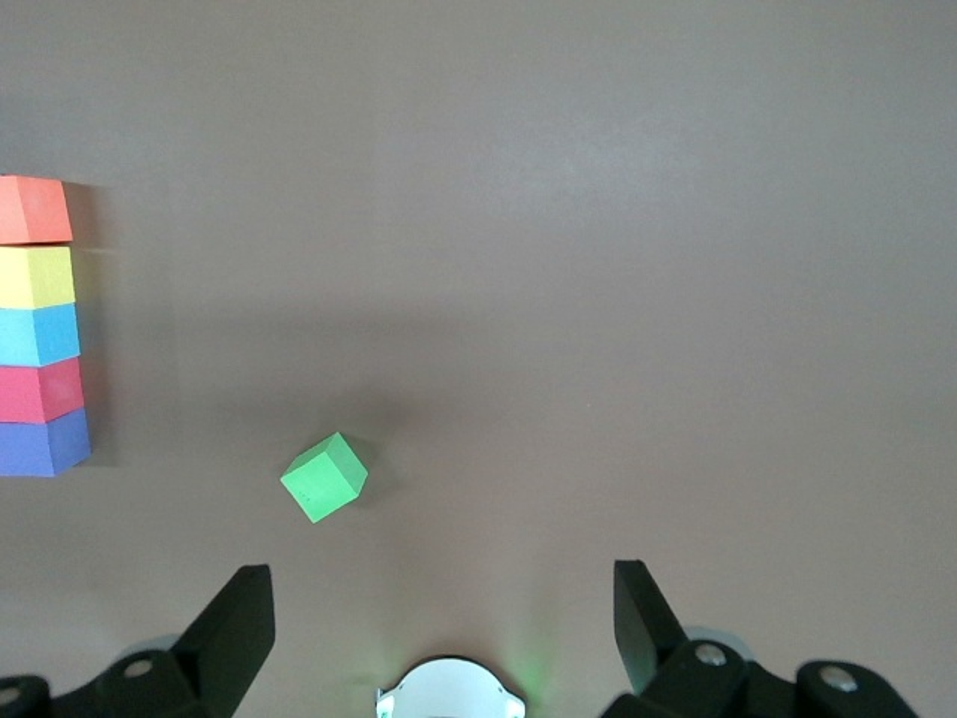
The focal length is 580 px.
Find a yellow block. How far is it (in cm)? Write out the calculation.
Location: (35, 272)
Edges: (37, 247), (37, 307)
Size in the image = 307 − 247 = 60 px
Actual size ≈ 6.0 cm
Distance = focal length × actual size / size in the image = 580 × 6.0 / 60 = 58.0 cm
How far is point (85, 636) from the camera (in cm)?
72.4
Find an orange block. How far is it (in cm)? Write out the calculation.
Location: (35, 217)
Edges: (35, 178), (35, 243)
Size in the image = 243 − 178 = 65 px
Actual size ≈ 6.2 cm
Distance = focal length × actual size / size in the image = 580 × 6.2 / 65 = 55.3 cm
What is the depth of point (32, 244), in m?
0.584
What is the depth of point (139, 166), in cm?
59.4
